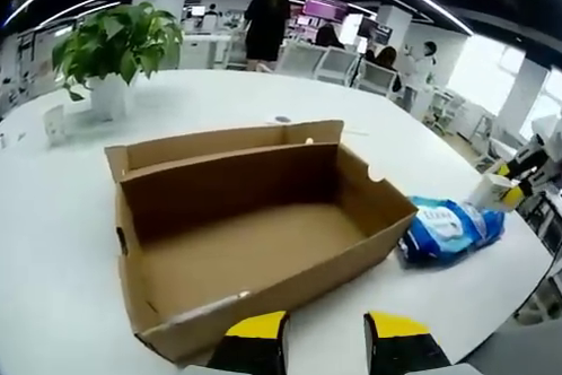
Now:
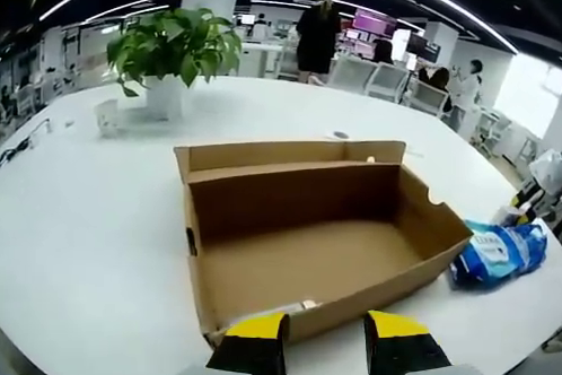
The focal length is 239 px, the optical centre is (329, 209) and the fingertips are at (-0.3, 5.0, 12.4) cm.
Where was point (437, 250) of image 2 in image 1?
[380, 227]
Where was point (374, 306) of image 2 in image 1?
[318, 291]
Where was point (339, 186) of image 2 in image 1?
[276, 171]
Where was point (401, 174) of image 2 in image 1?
[339, 153]
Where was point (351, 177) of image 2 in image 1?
[288, 160]
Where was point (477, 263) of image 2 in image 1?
[428, 239]
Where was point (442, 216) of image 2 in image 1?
[384, 192]
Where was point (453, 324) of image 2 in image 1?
[408, 304]
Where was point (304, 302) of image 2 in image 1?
[240, 293]
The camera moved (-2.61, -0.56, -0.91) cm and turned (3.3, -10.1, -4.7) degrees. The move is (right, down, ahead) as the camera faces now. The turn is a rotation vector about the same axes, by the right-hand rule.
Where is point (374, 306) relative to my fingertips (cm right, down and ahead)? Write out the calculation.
In image 1: (318, 291)
Lens distortion: too large to triangulate
Depth: about 22.6 cm
Right of the camera: about 4.6 cm
Down from the camera: about 9.9 cm
Offset = (right, down, depth) - fingertips = (4.6, 9.9, 22.6) - (-0.3, 5.0, 12.4) = (4.9, 4.9, 10.2) cm
Between the fingers? no
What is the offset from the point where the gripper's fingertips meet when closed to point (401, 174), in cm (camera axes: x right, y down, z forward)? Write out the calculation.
In image 1: (339, 153)
Lens distortion: too large to triangulate
Depth: about 33.4 cm
Right of the camera: about 10.4 cm
Down from the camera: about -5.0 cm
Offset = (right, down, depth) - fingertips = (10.4, -5.0, 33.4) - (-0.3, 5.0, 12.4) = (10.7, -10.0, 21.0) cm
Between the fingers? no
